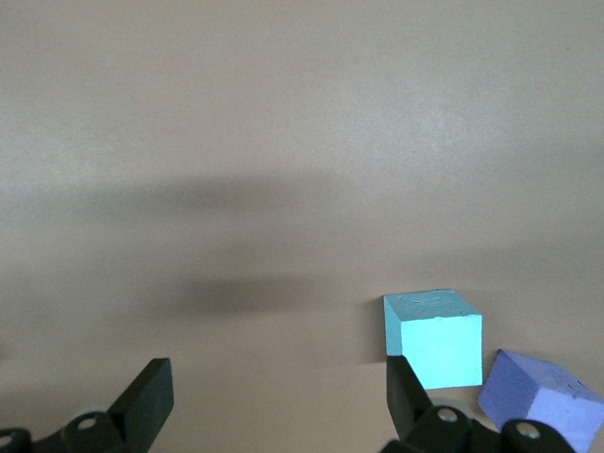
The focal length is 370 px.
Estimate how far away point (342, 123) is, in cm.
29.9
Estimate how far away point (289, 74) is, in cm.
29.2
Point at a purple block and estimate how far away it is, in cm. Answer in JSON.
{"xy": [544, 400], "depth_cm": 28.8}
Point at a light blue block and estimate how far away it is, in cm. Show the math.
Position in the image: (433, 337)
Edges: (431, 291), (437, 388)
Apparent size = sqrt((437 - 431)^2 + (388 - 291)^2) = 97 px
Physical size: about 7.8 cm
Depth = focal length * physical size / apparent size = 370 * 7.8 / 97 = 29.8 cm
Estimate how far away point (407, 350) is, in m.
0.278
